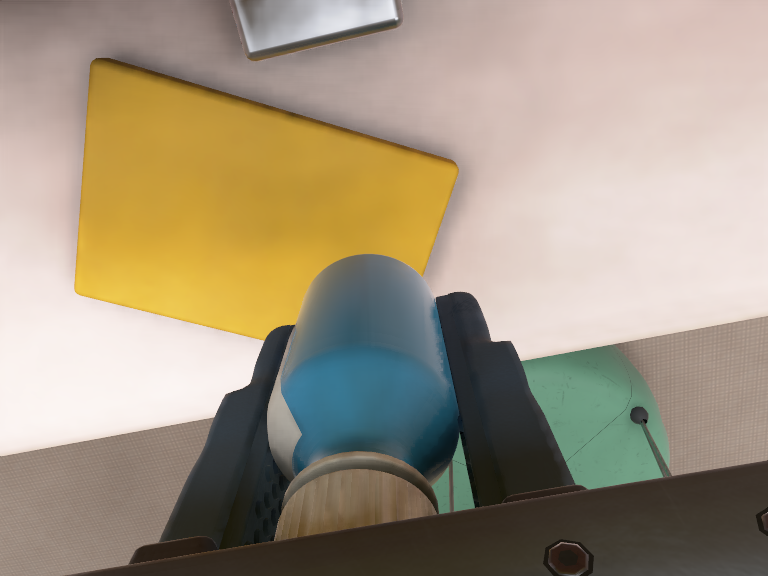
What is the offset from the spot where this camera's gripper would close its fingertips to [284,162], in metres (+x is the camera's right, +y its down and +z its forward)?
(-0.033, -0.059, 0.043)

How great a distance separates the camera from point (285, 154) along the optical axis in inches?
7.61

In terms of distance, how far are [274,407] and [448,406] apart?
0.101 feet

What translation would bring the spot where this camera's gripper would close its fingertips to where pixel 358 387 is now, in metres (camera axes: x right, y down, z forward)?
(-0.002, 0.002, -0.061)

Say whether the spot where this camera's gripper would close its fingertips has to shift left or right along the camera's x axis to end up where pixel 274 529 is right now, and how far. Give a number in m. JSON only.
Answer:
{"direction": "left", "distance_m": 0.017}

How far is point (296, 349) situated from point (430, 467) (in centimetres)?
3.3

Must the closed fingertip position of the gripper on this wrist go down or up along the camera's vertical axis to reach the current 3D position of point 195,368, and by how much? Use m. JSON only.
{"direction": "down", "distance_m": 0.021}

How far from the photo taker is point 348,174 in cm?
19.6

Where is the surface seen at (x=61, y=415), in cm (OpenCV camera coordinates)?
(-14.8, 5.8, 25.2)

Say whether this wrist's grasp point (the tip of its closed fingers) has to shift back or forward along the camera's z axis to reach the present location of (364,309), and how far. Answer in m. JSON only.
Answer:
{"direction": "back", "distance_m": 0.043}

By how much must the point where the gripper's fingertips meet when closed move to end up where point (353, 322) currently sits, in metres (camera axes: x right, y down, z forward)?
(-0.004, -0.008, -0.048)

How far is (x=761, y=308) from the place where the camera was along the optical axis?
0.236m

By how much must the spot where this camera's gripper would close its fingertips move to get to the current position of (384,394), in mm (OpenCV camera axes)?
(2, 3, -61)

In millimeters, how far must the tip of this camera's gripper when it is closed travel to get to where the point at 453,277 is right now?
82

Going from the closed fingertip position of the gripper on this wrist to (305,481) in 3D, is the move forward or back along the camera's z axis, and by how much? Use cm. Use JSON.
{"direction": "back", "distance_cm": 7.2}

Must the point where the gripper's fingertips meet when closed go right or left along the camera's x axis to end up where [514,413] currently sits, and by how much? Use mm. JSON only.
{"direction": "right", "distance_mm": 25}

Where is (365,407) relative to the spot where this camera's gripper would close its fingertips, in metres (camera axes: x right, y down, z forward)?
(-0.001, 0.005, -0.062)

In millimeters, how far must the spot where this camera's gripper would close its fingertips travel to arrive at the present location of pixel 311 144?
79

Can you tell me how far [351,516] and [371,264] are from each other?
0.072 metres

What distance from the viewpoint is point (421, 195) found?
0.655 ft
